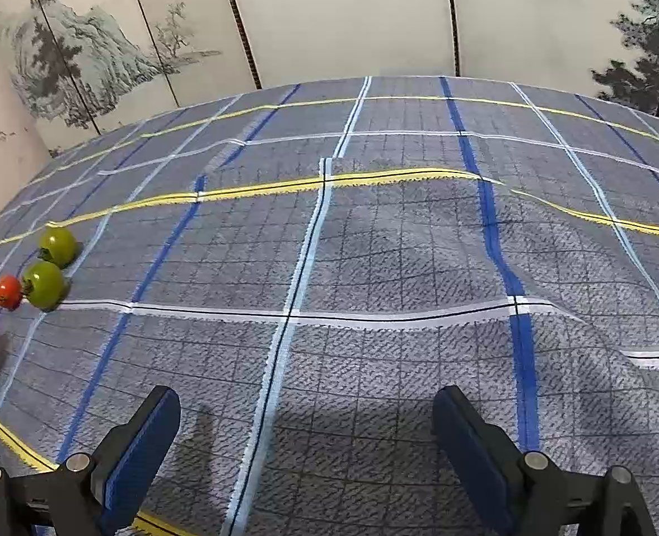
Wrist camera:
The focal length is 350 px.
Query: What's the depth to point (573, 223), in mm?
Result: 162 millimetres
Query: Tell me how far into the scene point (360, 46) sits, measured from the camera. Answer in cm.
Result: 67.0 centimetres
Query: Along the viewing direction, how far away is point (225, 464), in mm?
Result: 113 millimetres
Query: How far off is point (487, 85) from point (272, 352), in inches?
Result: 17.3 inches
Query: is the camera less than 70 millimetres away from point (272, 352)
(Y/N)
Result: N
